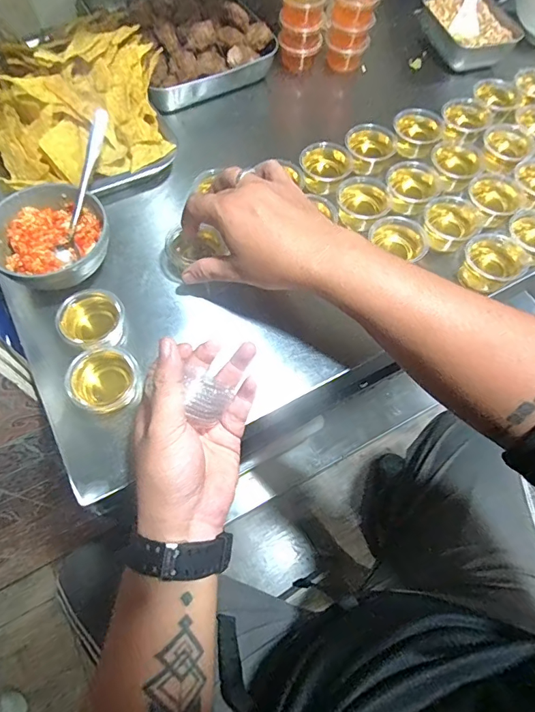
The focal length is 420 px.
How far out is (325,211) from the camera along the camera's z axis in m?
0.46

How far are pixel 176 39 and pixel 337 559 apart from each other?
3.702 feet

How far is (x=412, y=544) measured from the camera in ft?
3.66

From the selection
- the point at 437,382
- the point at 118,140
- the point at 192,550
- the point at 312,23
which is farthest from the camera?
the point at 312,23

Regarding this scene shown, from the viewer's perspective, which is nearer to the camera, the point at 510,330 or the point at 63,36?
the point at 510,330

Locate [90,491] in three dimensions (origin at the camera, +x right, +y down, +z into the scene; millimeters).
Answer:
(-148, 114, 341)

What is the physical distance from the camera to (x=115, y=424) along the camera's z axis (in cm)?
37.0

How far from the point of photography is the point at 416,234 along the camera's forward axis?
0.45 metres

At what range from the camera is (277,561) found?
1.06 metres

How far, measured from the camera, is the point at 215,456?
318 mm

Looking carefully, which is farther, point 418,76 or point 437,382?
point 418,76

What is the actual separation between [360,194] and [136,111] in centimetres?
26.9

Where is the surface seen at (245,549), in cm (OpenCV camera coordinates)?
(-5.6, 49.7, 105.3)

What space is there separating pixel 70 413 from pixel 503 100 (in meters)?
0.65

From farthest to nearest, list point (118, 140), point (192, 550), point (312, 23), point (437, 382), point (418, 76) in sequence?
1. point (418, 76)
2. point (312, 23)
3. point (118, 140)
4. point (437, 382)
5. point (192, 550)

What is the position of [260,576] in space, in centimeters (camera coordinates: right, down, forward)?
(-1.9, 55.3, 103.2)

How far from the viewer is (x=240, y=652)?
47.1 centimetres

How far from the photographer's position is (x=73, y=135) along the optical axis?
464 mm

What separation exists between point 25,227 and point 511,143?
22.11 inches

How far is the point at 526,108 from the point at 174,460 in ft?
1.99

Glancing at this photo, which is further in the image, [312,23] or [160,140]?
[312,23]

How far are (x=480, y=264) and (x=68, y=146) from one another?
1.515 feet

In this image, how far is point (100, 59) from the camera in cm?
46.3
